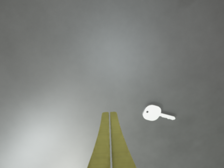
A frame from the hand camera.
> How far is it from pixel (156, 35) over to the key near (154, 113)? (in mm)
approximately 112 mm
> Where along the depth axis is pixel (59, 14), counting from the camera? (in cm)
approximately 14.1 cm
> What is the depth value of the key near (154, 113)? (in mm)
approximately 188 mm
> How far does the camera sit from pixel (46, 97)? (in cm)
approximately 17.4 cm
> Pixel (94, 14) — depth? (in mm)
approximately 143 mm
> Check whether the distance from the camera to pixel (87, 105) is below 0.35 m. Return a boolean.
true
